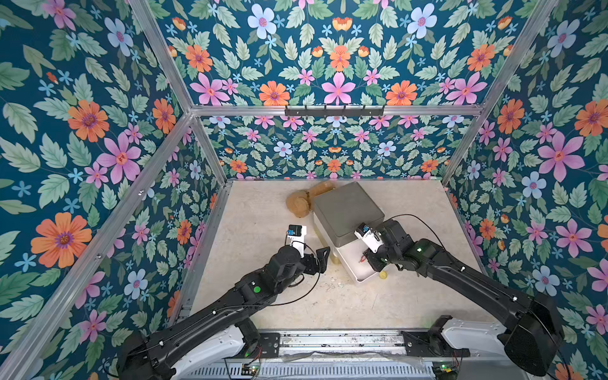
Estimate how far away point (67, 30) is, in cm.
52.1
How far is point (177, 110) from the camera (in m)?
0.905
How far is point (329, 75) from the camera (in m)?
0.859
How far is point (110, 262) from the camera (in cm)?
62.6
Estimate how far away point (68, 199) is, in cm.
52.1
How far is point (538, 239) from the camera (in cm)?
74.1
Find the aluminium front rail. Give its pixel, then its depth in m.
(311, 354), 0.736 m
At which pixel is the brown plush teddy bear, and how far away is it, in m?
(300, 202), 0.993 m
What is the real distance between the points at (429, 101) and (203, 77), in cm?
88.4
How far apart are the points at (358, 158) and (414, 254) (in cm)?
69.7
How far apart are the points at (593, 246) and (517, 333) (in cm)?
40.9
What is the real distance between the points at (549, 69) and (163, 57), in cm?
123.3
